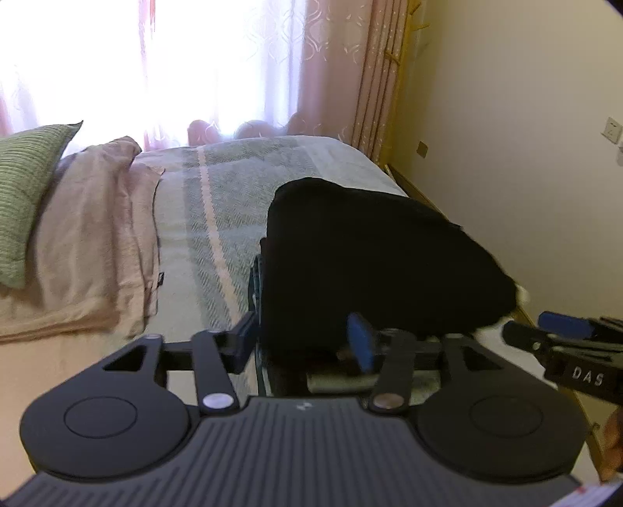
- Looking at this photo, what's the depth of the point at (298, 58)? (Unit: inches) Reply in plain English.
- The range from the camera to the point at (298, 58) is 46.5 inches.
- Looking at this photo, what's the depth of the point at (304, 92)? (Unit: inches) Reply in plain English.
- The range from the camera to the point at (304, 92) is 51.5 inches.
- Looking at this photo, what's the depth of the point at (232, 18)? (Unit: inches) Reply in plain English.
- The range from the camera to the point at (232, 18) is 37.4 inches.
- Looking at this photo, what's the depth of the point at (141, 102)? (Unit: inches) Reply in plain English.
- The range from the camera to the point at (141, 102) is 41.0 inches.
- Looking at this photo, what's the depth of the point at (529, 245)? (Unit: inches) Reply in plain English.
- The range from the camera to the point at (529, 245) is 40.0 inches.
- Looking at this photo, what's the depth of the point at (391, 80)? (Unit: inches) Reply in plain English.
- The range from the camera to the point at (391, 80) is 53.0 inches.
